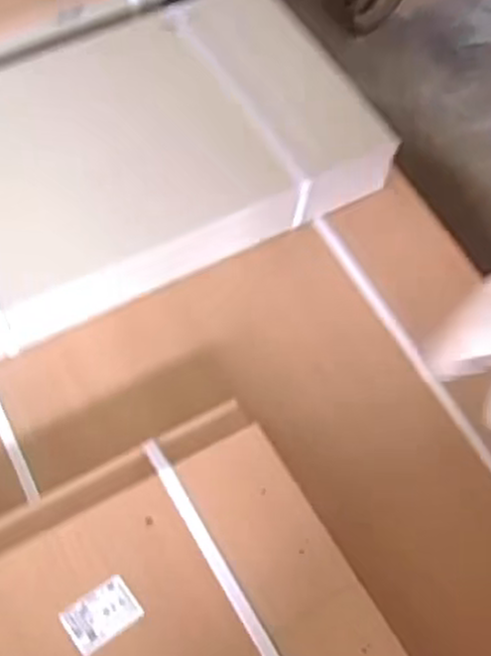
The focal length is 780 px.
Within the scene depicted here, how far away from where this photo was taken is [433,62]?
151.1 cm

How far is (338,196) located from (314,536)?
16.63 inches

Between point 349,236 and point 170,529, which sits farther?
point 349,236

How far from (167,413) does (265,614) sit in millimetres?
250

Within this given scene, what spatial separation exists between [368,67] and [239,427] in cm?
93.3

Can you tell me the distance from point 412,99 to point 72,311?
0.881 m

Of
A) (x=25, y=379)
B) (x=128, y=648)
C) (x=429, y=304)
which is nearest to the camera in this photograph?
(x=128, y=648)

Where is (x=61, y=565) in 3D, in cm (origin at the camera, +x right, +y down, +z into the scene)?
(-15.8, 20.3, 64.2)

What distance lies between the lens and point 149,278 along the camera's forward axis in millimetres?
840

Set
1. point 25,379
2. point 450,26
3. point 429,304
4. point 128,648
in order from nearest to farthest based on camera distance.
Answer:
1. point 128,648
2. point 25,379
3. point 429,304
4. point 450,26

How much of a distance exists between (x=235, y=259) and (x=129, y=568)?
1.245 ft

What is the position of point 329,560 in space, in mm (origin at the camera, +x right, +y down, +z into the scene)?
(73, 202, 660)

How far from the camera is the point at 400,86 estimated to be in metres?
1.456

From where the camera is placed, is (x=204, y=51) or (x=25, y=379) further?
(x=204, y=51)

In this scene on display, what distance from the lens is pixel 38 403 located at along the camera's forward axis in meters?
0.799

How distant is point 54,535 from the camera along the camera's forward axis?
2.136ft

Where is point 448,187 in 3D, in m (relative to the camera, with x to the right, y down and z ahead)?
(0.320, -0.218, 1.283)

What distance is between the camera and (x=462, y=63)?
1.525 meters

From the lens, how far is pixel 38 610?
62.2 cm

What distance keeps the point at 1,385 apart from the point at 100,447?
0.411 feet

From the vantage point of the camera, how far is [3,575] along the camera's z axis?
2.074ft

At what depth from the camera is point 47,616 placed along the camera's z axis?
0.621 m

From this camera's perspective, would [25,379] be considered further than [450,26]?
No
